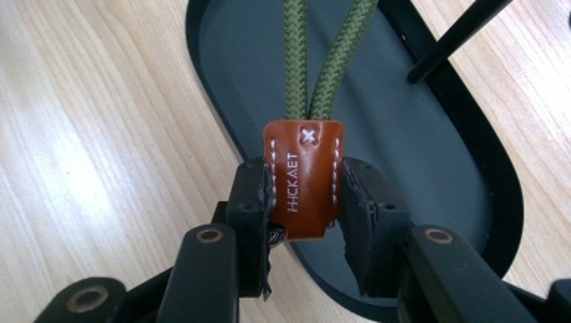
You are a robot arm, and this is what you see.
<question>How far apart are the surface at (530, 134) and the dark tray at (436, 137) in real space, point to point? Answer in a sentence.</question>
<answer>The Euclidean distance from the surface at (530, 134) to the dark tray at (436, 137) measures 7.0 cm.</answer>
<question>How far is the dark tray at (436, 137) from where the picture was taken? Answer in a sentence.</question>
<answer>The range from the camera to the dark tray at (436, 137) is 24.1 cm.</answer>
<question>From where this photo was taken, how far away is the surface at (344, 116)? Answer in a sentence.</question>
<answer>The image puts the surface at (344, 116) at a depth of 24.4 cm.</answer>
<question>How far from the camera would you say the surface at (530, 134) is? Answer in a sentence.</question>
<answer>The scene depth at the surface at (530, 134) is 24.1 cm.</answer>
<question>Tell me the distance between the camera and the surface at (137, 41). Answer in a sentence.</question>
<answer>The camera sees the surface at (137, 41) at a depth of 25.6 cm.</answer>
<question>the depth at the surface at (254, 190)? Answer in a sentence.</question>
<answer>Relative to the camera, the surface at (254, 190) sits at a depth of 8.3 cm.</answer>
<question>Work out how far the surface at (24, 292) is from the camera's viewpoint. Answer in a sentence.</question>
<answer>The range from the camera to the surface at (24, 292) is 23.8 cm.</answer>
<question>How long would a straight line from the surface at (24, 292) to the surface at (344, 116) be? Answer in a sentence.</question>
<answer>In the real scene, the surface at (24, 292) and the surface at (344, 116) are separated by 28.1 cm, point to point.</answer>
